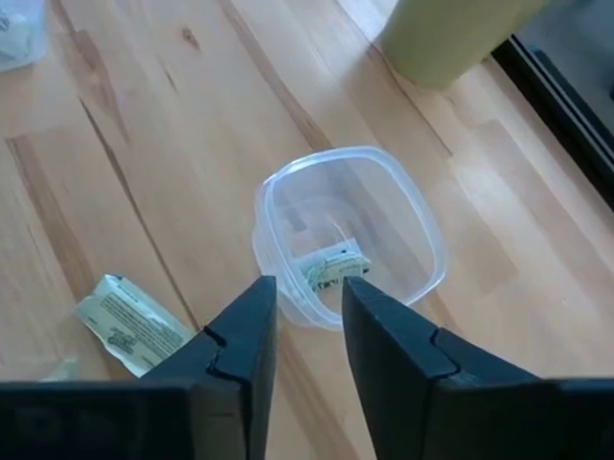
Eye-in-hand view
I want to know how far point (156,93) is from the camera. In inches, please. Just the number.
9.9

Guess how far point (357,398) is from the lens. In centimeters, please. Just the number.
22.6

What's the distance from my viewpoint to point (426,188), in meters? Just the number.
0.306

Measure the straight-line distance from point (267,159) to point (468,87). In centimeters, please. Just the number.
21.4

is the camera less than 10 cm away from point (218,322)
yep

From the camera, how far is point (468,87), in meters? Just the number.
0.372

